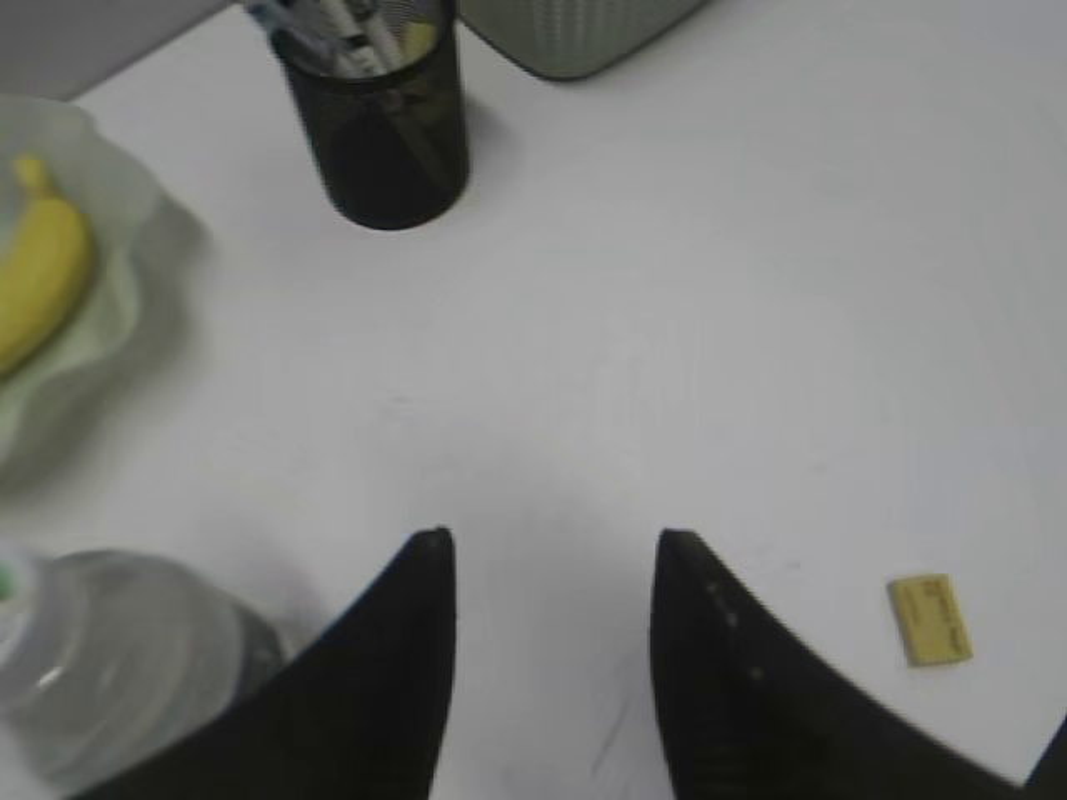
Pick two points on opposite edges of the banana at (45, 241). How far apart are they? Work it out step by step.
Real size ≈ 8.7 cm
Opposite edges: (45, 165), (45, 340)
Size in pixels = 340 - 165 = 175 px
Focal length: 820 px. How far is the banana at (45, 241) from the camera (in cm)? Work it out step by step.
Depth = focal length · real size / size in pixels = 820 · 8.7 / 175 = 40.8 cm
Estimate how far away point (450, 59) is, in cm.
35.2
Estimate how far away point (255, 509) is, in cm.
35.0
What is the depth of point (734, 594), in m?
0.10
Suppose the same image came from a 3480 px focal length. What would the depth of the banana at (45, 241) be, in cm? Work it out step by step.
Depth = focal length · real size / size in pixels = 3480 · 8.7 / 175 = 173.0 cm
